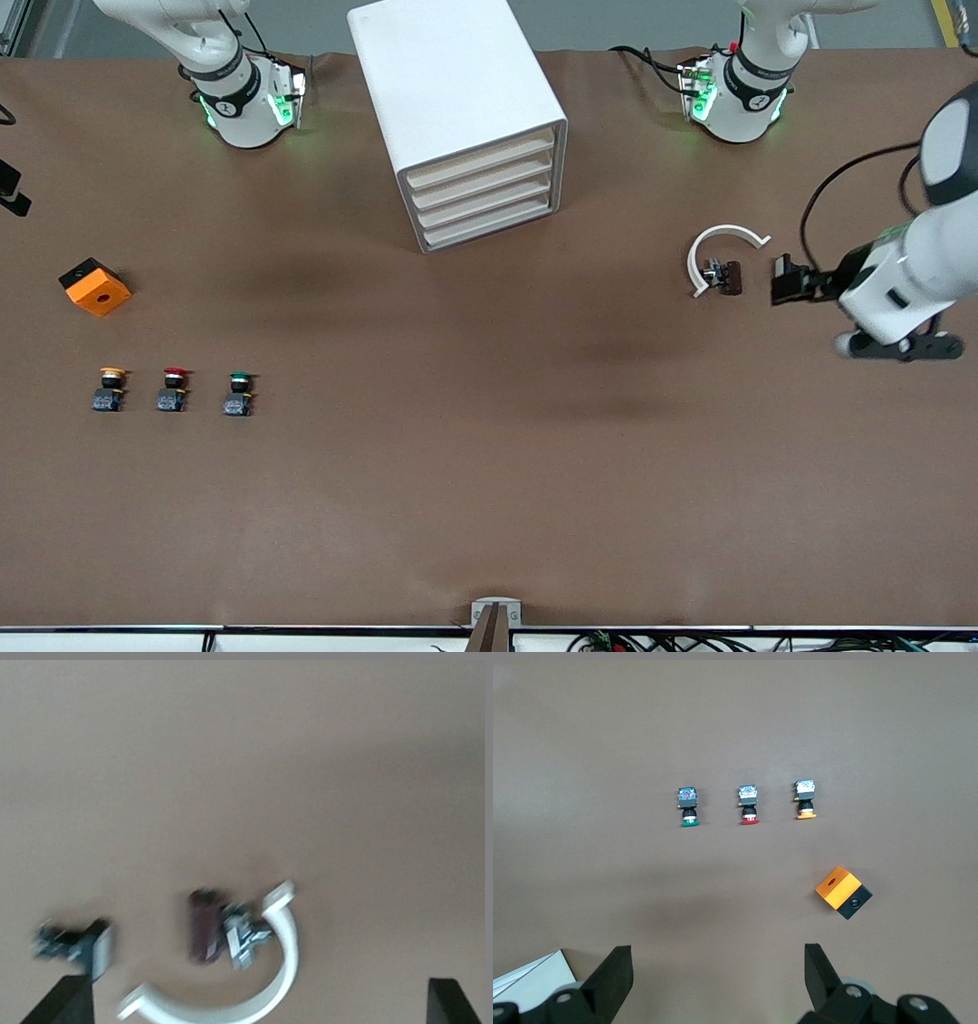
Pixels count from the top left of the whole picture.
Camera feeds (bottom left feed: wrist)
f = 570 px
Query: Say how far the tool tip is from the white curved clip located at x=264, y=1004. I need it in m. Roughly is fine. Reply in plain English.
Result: Something like 0.39 m.
